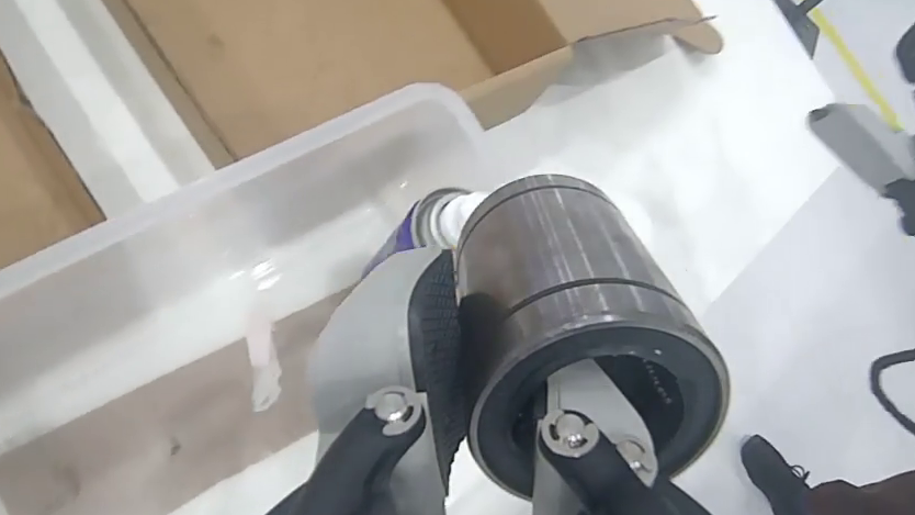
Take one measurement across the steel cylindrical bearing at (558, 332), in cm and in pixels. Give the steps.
Physical size ≈ 5.2 cm
Endpoints: (461, 346), (692, 313)
Apparent size = √((692 − 461)² + (346 − 313)²) = 233 px
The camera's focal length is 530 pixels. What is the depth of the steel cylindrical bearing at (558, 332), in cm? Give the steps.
Depth = focal length × physical size / apparent size = 530 × 5.2 / 233 = 11.8 cm
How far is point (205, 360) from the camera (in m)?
0.258
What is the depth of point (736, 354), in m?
1.450
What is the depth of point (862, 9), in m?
2.387
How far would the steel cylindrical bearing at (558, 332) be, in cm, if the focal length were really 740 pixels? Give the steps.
Depth = focal length × physical size / apparent size = 740 × 5.2 / 233 = 16.5 cm
